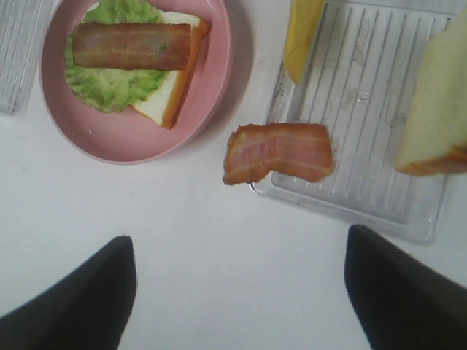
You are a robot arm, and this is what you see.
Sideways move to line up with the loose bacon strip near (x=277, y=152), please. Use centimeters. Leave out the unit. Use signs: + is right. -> 4.1
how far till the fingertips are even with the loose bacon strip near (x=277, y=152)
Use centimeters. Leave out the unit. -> 19.0
